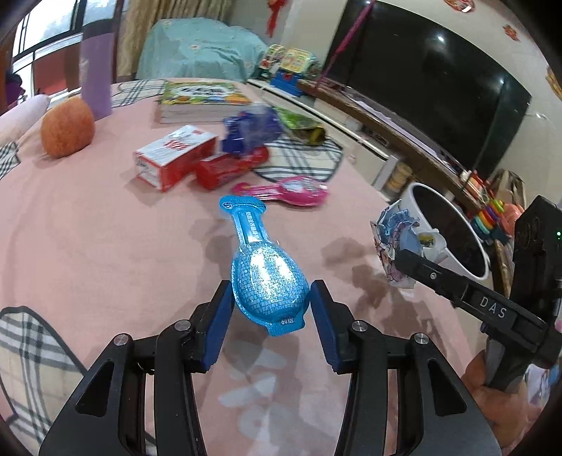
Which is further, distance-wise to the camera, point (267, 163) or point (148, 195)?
point (267, 163)

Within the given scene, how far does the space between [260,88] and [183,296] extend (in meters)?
1.589

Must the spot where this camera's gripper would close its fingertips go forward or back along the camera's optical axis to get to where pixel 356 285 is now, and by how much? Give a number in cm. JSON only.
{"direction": "forward", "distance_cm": 4.5}

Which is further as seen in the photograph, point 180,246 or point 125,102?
point 125,102

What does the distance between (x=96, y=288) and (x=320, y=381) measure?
0.553 ft

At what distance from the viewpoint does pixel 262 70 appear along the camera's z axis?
1.341 meters

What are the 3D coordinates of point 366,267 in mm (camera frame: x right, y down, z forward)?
(93, 35, 192)

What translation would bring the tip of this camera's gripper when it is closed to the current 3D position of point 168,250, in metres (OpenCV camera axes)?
(-0.078, -0.020, 0.023)

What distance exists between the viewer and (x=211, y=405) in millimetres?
92

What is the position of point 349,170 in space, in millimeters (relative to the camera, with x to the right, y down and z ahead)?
(122, -93, 307)

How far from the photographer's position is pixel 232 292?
115mm

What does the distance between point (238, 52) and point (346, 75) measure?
80.8 centimetres

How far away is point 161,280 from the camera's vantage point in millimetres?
137

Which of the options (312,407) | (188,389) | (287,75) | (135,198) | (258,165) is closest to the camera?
(188,389)

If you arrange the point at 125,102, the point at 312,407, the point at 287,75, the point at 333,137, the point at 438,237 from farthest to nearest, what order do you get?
the point at 287,75, the point at 333,137, the point at 125,102, the point at 438,237, the point at 312,407

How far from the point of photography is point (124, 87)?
14.41 inches

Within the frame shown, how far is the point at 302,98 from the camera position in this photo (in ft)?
3.985

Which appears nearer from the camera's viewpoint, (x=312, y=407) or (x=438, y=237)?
(x=312, y=407)

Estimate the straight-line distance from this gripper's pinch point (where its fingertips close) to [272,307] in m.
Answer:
0.024

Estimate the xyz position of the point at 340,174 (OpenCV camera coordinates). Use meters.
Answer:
(0.101, -0.082, 0.292)

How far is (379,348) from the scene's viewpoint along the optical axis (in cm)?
6.2

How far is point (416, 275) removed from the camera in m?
0.131

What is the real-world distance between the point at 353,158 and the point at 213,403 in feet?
3.991

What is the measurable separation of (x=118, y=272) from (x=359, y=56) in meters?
1.494

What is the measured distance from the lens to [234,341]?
0.124 meters

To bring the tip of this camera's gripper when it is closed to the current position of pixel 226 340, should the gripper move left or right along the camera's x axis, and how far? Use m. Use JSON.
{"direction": "left", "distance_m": 0.027}

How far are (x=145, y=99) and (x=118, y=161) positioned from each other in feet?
0.814
